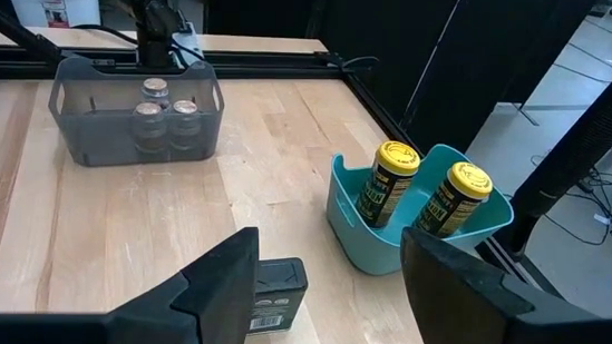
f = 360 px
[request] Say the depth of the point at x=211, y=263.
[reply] approx. 7.7 centimetres
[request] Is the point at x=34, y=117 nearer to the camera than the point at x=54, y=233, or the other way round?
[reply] the point at x=54, y=233
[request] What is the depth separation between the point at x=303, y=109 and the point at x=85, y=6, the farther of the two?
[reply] approx. 106.9 centimetres
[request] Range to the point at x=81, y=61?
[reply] approx. 46.9 centimetres
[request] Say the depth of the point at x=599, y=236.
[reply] approx. 196.2 centimetres
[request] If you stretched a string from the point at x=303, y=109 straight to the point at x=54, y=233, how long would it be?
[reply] approx. 41.9 centimetres
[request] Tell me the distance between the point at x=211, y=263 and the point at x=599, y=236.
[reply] approx. 248.9 centimetres
